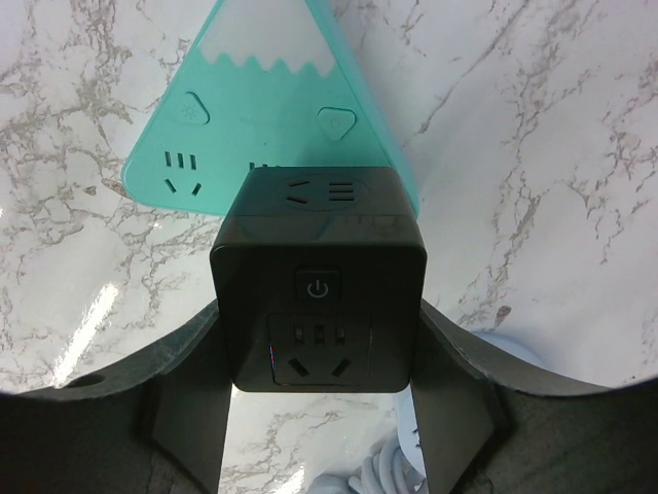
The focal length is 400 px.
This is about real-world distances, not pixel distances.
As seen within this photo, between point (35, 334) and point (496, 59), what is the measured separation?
342 mm

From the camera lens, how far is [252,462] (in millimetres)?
308

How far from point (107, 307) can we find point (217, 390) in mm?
197

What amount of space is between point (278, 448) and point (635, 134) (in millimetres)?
299

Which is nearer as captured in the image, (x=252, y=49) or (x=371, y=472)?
(x=252, y=49)

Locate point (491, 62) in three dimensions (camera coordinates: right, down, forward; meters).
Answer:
(0.081, -0.091, 0.195)

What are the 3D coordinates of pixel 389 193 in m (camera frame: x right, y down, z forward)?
(0.020, -0.018, 0.132)

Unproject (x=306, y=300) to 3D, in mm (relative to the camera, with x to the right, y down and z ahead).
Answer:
(-6, 14, 112)

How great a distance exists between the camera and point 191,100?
17.8 centimetres

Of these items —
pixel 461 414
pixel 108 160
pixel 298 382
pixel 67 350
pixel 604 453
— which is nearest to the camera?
pixel 604 453

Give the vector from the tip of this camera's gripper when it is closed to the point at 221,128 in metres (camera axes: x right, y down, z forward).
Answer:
(-0.046, -0.076, 0.035)

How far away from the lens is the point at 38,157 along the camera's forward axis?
237mm

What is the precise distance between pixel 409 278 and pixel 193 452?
0.224 feet

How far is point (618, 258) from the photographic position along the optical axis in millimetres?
223

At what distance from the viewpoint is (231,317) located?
116mm

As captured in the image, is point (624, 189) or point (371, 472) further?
point (371, 472)

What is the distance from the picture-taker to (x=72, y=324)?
0.279 metres

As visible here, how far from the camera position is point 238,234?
10.8 centimetres

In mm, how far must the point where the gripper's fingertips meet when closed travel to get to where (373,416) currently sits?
166

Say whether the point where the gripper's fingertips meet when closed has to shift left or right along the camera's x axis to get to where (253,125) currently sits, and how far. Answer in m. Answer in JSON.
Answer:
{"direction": "left", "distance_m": 0.031}

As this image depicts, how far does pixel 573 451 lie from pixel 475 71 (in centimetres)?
19.0

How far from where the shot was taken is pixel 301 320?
0.378 feet

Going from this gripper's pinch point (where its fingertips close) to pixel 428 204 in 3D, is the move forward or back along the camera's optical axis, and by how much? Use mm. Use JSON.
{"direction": "forward", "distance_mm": 74}

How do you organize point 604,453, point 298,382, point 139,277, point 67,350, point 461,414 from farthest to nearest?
point 67,350
point 139,277
point 298,382
point 461,414
point 604,453

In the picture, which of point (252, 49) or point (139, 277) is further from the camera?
point (139, 277)

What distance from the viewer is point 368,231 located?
4.32 inches

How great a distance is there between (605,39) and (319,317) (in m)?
0.192
